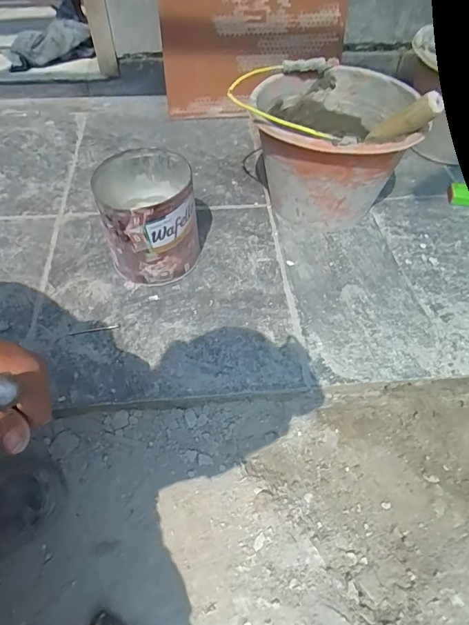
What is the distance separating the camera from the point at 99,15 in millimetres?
1000

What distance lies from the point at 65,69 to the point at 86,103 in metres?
0.12

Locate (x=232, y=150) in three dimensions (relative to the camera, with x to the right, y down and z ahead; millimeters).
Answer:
(-5, -368, 935)

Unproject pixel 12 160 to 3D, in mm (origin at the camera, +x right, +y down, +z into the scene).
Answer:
(-484, -331, 897)

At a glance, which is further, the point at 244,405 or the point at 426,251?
the point at 426,251

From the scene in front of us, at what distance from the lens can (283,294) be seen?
2.216 ft

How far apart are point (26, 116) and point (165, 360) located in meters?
0.81

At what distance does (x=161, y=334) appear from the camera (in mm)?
621

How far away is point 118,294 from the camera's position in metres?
0.67

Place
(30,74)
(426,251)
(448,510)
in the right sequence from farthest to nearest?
(30,74)
(426,251)
(448,510)

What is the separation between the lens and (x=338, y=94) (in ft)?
2.58

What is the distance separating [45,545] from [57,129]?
2.916ft

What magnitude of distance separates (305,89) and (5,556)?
86.2 centimetres

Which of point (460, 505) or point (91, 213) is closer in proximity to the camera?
point (460, 505)

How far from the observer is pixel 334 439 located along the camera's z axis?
61.6 cm

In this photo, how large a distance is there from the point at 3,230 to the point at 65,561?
568 mm

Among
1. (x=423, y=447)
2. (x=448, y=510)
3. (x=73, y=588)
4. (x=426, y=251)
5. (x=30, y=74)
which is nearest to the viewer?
(x=73, y=588)

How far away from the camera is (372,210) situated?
80.1 cm

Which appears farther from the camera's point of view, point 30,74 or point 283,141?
point 30,74

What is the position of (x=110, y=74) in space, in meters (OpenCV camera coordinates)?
(-0.318, -0.609, 1.054)

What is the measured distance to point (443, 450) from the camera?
0.63 metres

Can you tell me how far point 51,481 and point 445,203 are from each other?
84.1cm

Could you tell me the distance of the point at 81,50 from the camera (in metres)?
1.10
